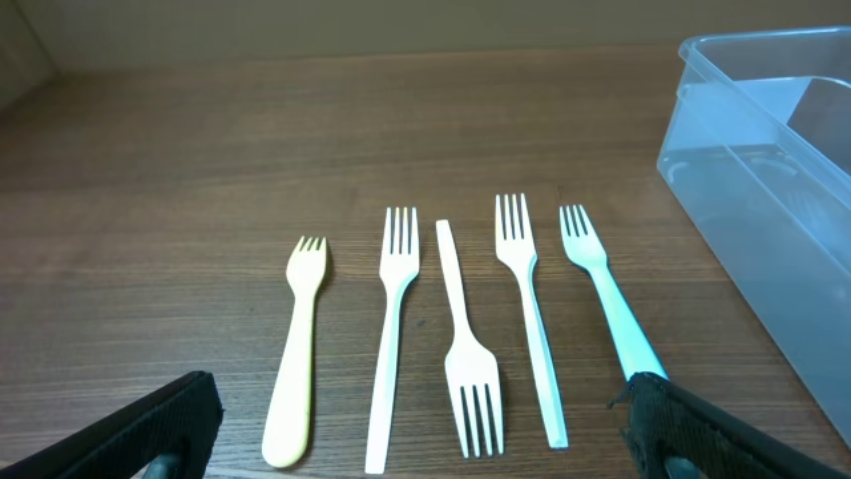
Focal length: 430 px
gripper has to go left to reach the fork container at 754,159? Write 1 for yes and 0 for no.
0

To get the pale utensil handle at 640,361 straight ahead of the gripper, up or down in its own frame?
down

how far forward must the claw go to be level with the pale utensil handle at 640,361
11.0 cm

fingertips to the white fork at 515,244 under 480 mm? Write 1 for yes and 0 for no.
1

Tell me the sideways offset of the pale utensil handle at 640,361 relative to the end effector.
11.7 cm to the right

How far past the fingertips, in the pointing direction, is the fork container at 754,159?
16.7 cm

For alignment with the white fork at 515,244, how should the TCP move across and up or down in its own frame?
6.2 cm to the right, 6.3 cm down

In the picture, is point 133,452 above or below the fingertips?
below

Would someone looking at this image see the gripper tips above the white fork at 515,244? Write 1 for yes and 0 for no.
0

